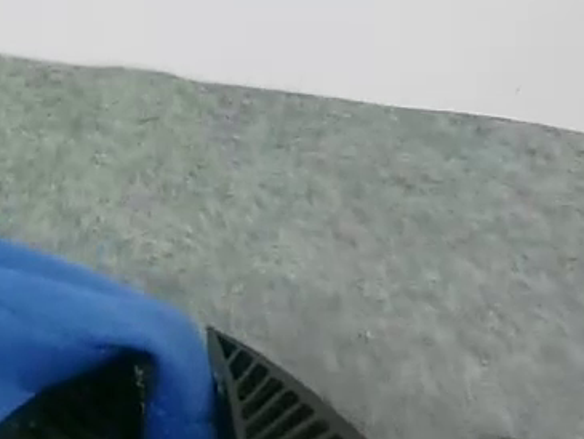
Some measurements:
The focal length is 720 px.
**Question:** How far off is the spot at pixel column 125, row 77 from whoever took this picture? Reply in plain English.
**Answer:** About 38.5 centimetres from the camera.

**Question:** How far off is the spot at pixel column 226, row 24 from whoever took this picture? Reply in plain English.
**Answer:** About 38.7 centimetres from the camera.

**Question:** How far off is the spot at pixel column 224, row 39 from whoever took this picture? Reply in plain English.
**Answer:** About 39.3 centimetres from the camera.

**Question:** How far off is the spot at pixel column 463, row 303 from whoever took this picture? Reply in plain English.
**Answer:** About 34.0 centimetres from the camera.

